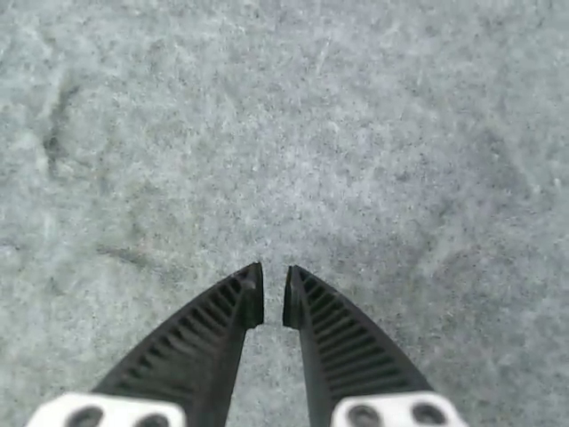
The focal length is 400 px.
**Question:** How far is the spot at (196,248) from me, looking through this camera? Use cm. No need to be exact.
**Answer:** 16

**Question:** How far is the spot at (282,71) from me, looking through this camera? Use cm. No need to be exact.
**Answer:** 18

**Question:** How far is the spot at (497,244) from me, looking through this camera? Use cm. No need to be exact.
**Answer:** 16

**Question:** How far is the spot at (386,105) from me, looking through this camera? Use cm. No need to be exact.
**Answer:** 17

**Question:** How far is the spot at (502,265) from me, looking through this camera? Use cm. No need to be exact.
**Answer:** 16

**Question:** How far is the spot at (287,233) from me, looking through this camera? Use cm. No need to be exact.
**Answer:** 16

